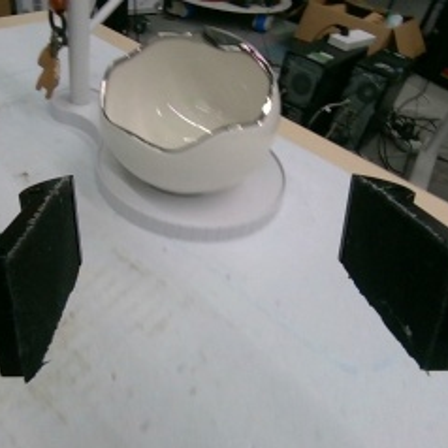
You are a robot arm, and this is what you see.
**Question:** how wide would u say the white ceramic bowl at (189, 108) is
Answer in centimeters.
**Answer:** 13cm

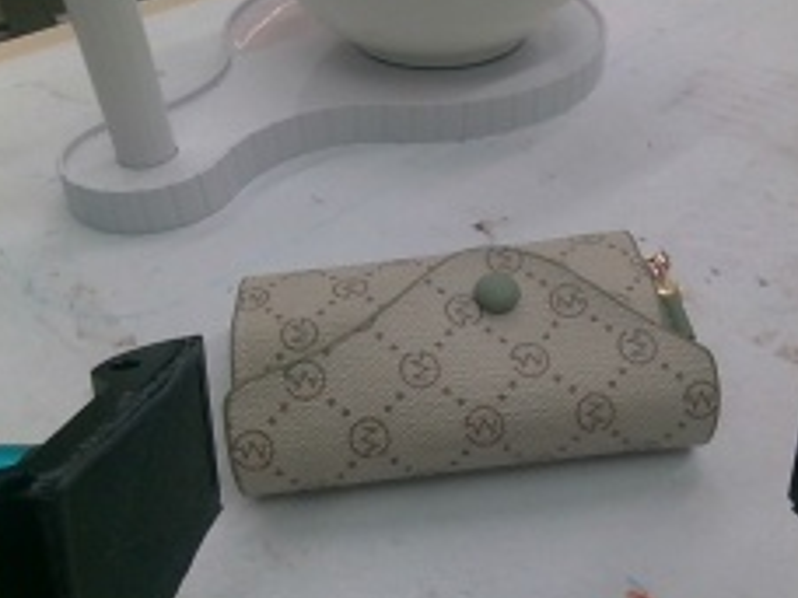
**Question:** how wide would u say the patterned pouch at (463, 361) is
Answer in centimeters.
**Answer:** 5cm

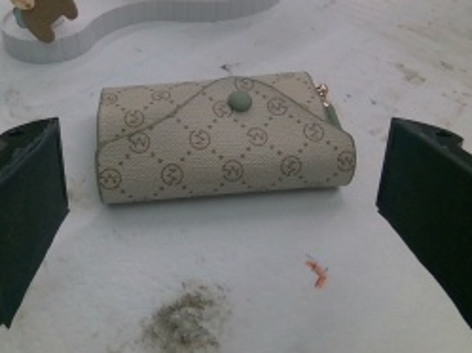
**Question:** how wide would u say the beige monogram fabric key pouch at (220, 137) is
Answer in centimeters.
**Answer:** 5cm

